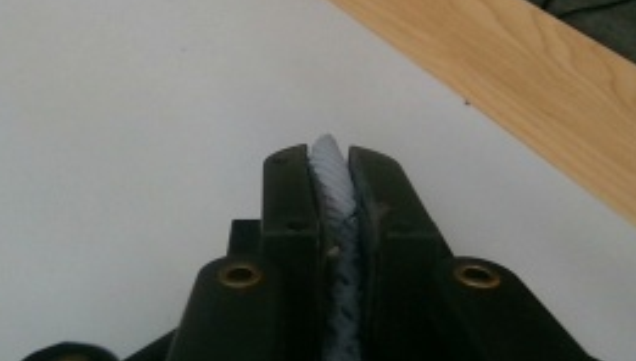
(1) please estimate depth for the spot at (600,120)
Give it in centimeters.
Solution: 27.1 cm
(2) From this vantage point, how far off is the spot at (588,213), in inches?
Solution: 8.8 in
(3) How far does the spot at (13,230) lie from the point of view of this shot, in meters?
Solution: 0.217 m
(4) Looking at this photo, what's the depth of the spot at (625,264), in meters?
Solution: 0.212 m
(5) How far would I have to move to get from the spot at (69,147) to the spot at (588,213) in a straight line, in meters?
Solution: 0.228 m
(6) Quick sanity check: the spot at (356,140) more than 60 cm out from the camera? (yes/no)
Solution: no
